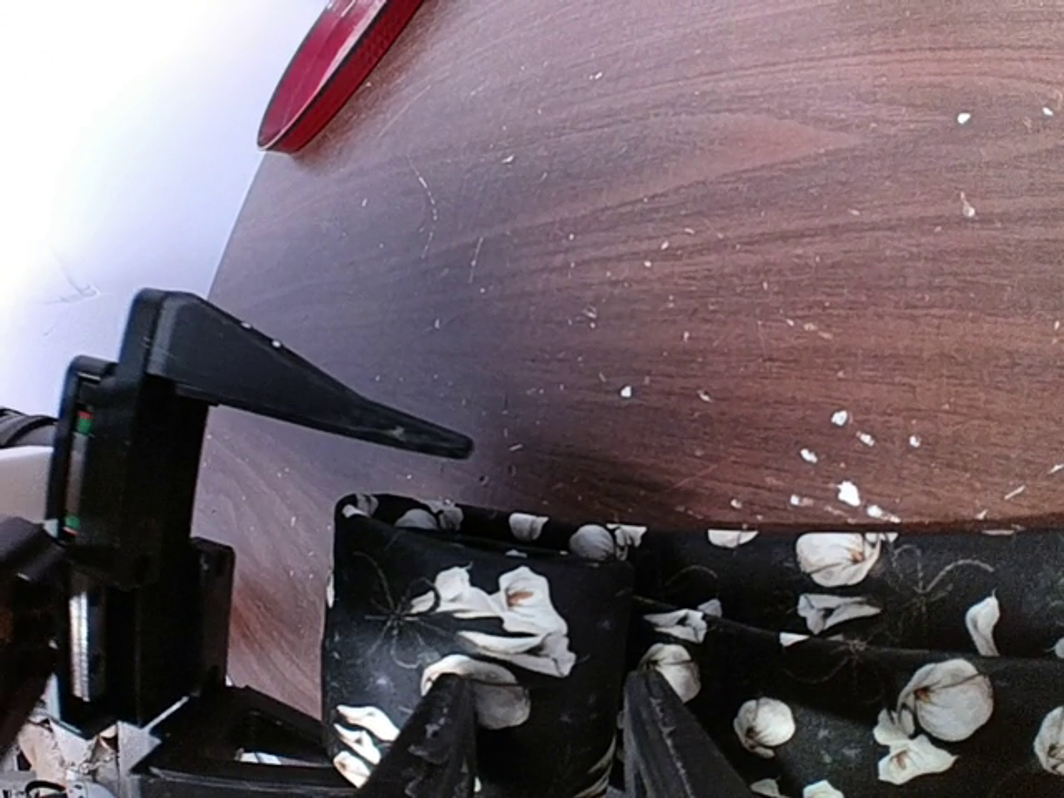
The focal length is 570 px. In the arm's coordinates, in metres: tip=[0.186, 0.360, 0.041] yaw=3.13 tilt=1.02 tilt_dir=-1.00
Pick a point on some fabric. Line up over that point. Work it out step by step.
Fabric: pixel (848, 664)
Going straight down, the gripper lands at: (548, 699)
Gap right in the image: about 0.048 m
Gap up in the image: about 0.003 m
Image right, in the arm's axes = (cos(yaw), sin(yaw)) = (cos(3.13), sin(3.13)) = (-1.000, 0.012)
Image up, in the arm's axes = (-sin(yaw), cos(yaw)) = (-0.012, -1.000)
Move = gap right * image right + gap up * image up = 0.048 * (-1.000, 0.012) + 0.003 * (-0.012, -1.000) = (-0.048, -0.002) m
New position = tip + move = (0.186, 0.360) + (-0.048, -0.002) = (0.138, 0.358) m
Distance to move = sqrt((-0.048)^2 + (-0.002)^2) = 0.048 m
Lined up before the move (within 0.02 m)? 0.048 >= 0.02, so no
